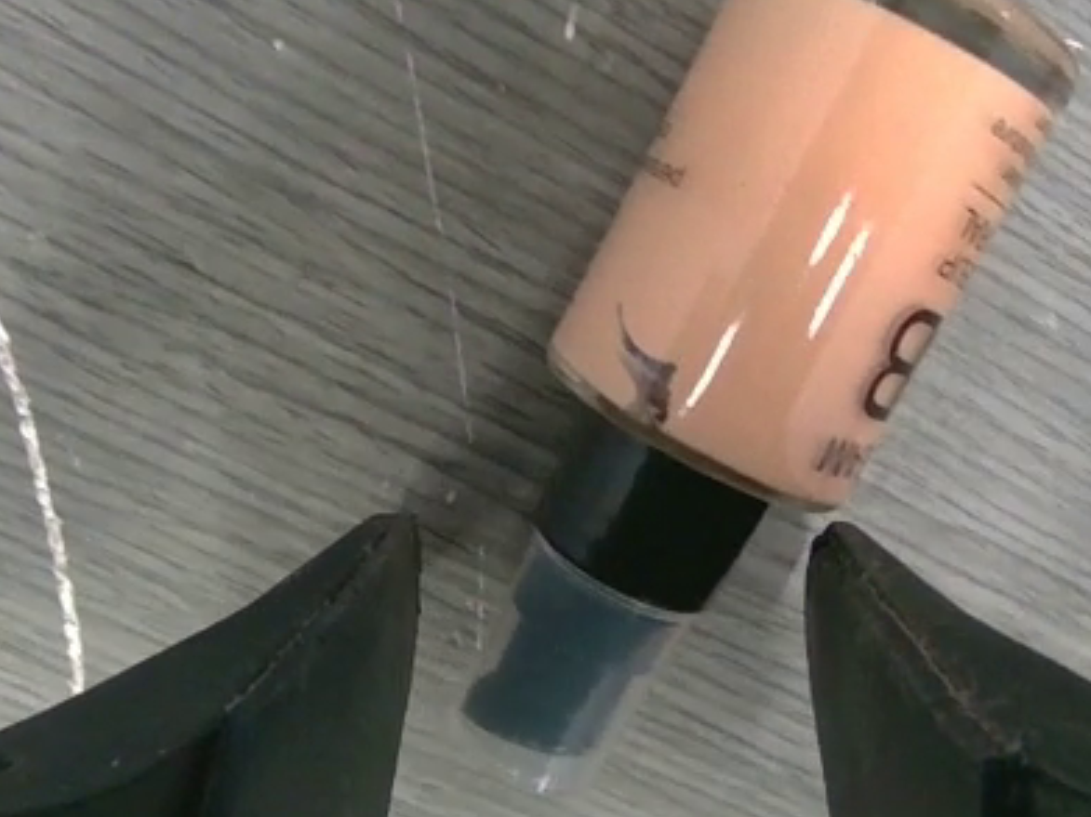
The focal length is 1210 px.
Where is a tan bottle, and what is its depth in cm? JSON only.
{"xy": [877, 82], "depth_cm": 11.1}
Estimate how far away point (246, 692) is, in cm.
9.0
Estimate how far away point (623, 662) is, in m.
0.133
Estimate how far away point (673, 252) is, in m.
0.118
